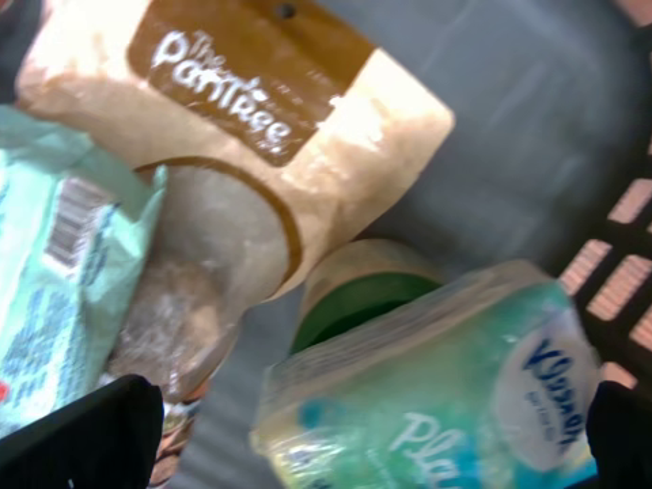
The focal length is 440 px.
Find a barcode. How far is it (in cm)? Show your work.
Pixel: (83, 198)
Edge pixels: (53, 262), (91, 184)
Span in pixels = sqrt((91 - 53)^2 + (262 - 184)^2) = 87 px
True span ≈ 2.6 cm
Depth = focal length * true span / span in pixels = 440 * 2.6 / 87 = 13.1 cm
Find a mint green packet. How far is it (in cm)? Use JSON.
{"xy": [436, 400], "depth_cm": 9.2}
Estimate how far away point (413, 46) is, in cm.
17.9
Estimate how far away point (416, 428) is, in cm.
9.2
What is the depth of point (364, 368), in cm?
9.5
